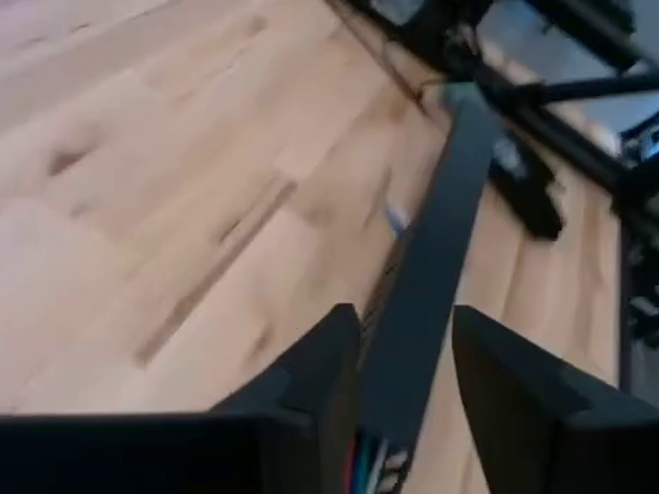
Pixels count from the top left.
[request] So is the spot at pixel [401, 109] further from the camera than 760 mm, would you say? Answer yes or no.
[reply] No.
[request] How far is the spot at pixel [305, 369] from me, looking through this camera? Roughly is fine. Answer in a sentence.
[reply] The depth at the spot at pixel [305, 369] is 72 mm.
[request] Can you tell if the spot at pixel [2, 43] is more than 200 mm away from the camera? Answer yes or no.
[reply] Yes.
